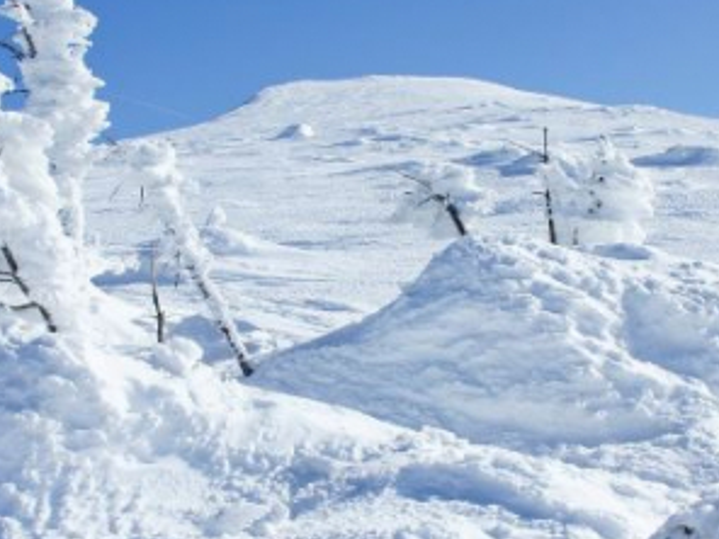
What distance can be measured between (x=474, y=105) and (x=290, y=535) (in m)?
43.5

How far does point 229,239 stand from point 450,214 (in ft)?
20.8

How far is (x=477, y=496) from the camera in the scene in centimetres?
369

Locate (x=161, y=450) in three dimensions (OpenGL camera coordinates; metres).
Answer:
(-0.68, -0.62, -3.81)

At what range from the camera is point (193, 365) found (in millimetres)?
4270

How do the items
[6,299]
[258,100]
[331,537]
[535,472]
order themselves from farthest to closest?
[258,100], [6,299], [535,472], [331,537]

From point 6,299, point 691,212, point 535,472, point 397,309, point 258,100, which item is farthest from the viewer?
point 258,100

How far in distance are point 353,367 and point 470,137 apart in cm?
3049

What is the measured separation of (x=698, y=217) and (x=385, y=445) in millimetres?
16221

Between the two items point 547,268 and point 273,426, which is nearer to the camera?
point 273,426

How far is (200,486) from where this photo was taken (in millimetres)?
3693

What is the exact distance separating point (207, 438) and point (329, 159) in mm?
28708

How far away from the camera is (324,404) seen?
4.62 meters

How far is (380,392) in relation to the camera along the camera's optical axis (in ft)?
16.2

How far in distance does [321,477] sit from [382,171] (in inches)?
960

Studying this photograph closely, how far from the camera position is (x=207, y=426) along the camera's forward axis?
3959 millimetres

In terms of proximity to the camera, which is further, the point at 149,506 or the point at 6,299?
the point at 6,299

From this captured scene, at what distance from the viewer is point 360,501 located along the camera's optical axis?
142 inches

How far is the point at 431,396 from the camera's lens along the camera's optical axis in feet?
16.0

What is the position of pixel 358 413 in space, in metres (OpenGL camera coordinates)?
(0.00, -0.59, -4.55)

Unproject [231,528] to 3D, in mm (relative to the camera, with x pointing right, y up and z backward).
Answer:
(-390, -793, -3389)

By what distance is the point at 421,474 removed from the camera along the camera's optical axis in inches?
150
